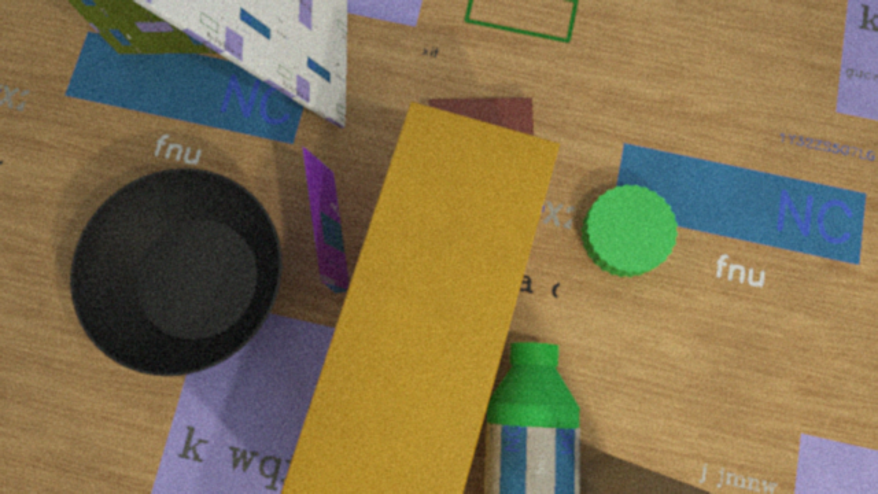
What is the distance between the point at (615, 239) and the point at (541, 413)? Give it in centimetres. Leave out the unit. 12.9
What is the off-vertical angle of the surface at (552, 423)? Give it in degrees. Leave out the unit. 74
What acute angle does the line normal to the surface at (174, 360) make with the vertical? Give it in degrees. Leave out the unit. 57
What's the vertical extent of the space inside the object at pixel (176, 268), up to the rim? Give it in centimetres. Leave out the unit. 3.6
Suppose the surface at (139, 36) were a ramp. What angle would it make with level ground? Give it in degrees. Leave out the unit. 90
